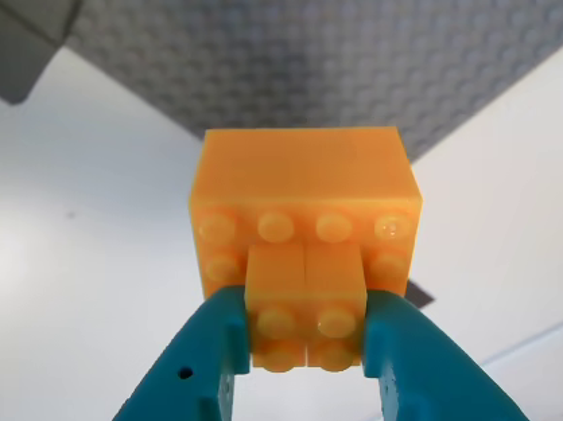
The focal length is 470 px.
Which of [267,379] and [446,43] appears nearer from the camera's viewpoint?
[446,43]

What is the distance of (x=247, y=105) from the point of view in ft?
0.501

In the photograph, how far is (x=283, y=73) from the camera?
146 millimetres

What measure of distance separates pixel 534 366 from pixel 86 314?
226mm

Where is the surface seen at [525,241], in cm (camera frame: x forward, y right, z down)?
(19.9, 10.2, 1.3)

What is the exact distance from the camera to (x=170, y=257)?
200 millimetres

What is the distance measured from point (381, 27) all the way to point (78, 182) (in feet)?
0.392

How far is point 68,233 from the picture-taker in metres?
0.191

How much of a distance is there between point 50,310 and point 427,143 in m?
0.182

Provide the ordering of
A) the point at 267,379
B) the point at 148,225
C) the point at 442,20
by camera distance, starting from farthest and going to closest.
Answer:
the point at 267,379, the point at 148,225, the point at 442,20

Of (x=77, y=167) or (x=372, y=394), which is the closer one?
(x=77, y=167)

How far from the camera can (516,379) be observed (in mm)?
260

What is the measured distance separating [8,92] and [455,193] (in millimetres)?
160

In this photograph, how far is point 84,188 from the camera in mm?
177

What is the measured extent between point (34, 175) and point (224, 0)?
3.81 inches

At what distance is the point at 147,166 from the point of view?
170mm

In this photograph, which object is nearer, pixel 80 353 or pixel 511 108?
pixel 511 108

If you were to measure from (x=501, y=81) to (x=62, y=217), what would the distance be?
16.6 centimetres

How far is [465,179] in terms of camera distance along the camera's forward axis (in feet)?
0.581

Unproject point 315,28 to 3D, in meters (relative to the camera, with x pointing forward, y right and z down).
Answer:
(0.137, 0.010, -0.054)

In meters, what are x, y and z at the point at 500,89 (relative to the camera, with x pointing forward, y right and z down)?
(0.152, 0.071, -0.039)

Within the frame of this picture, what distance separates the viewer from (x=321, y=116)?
0.156 meters

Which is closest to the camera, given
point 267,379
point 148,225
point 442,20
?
point 442,20
